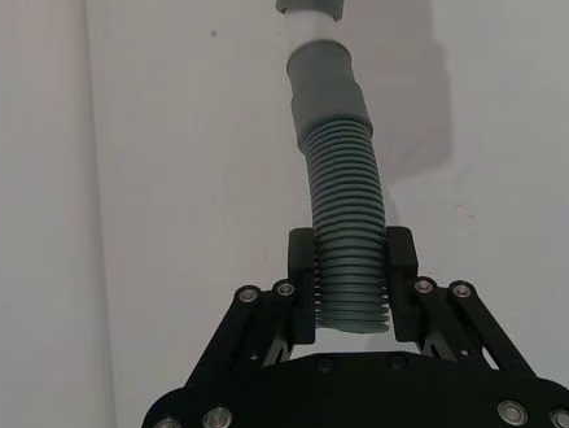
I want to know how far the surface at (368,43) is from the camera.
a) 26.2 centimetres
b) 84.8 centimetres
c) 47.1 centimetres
a)
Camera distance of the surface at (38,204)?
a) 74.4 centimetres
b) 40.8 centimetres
b)
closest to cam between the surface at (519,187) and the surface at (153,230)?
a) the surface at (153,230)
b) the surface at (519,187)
b)
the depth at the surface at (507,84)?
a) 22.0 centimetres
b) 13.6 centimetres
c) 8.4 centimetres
a)
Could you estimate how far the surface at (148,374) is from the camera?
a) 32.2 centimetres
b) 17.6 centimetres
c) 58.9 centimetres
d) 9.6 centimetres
a)
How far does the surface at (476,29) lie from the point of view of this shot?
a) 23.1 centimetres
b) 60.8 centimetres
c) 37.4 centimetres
a)
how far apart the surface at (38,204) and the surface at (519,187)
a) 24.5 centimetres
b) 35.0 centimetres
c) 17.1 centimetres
b)
